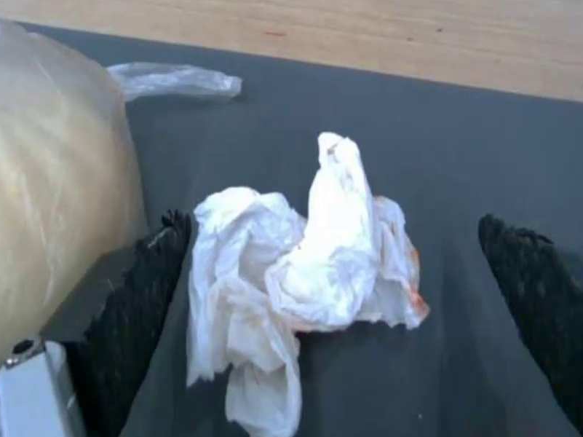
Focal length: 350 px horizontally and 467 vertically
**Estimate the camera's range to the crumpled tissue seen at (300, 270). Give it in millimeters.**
92 mm

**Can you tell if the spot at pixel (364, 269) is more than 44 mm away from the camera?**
Yes

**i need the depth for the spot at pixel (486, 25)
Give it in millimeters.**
232 mm

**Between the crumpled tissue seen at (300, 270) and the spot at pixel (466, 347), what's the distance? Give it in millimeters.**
62 mm

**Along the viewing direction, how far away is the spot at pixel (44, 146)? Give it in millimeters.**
88 mm

